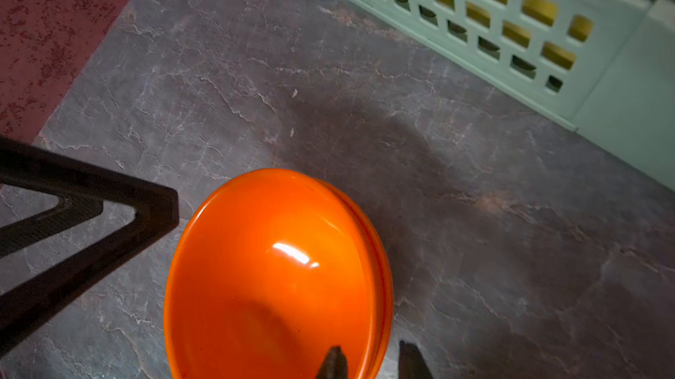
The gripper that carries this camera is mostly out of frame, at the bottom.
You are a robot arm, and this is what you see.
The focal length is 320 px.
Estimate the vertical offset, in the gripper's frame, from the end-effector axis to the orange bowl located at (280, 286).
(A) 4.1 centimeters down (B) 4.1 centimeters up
(A)

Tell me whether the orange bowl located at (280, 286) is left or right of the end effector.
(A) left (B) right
(A)

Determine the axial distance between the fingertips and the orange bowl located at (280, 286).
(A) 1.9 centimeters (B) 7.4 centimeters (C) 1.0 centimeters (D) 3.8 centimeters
(B)

